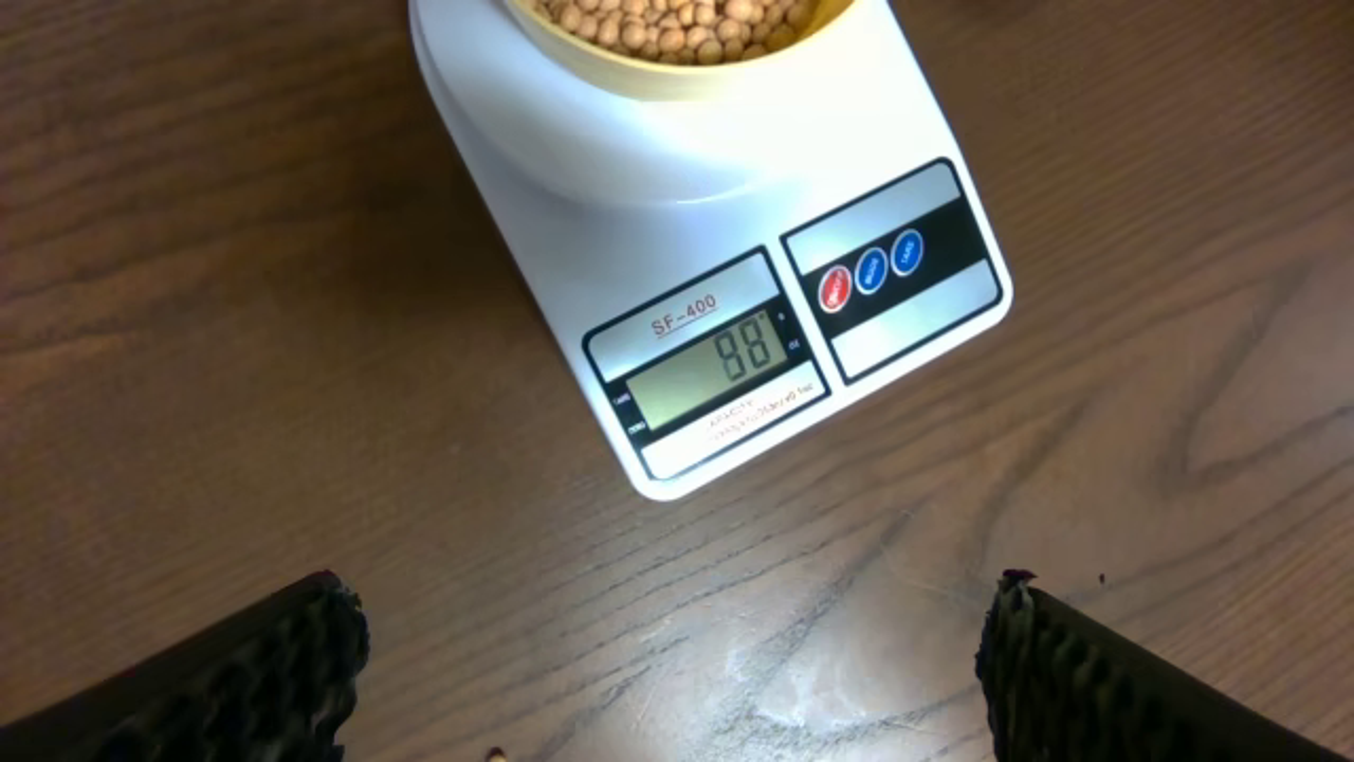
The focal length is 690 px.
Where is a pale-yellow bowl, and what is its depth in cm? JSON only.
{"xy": [646, 81], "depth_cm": 17.8}
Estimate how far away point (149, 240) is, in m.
0.220
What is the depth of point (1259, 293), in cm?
27.5
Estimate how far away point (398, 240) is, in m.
0.231
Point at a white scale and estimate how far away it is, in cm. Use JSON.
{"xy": [749, 240], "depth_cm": 22.4}
